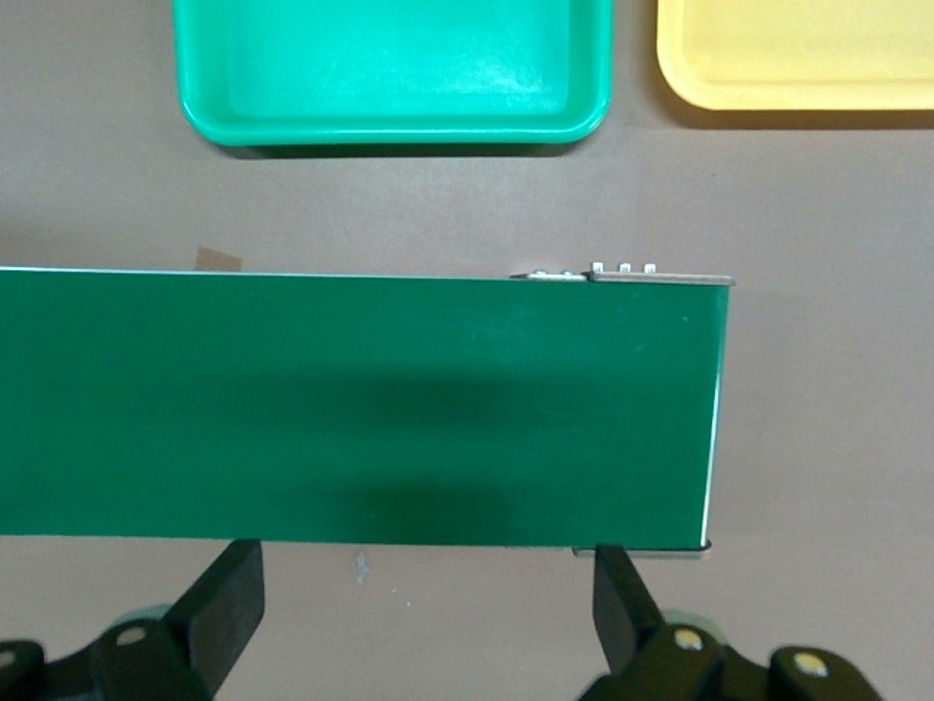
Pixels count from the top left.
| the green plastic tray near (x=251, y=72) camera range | 34.8 cm. |
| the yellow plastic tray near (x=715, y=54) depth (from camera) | 34.5 cm. |
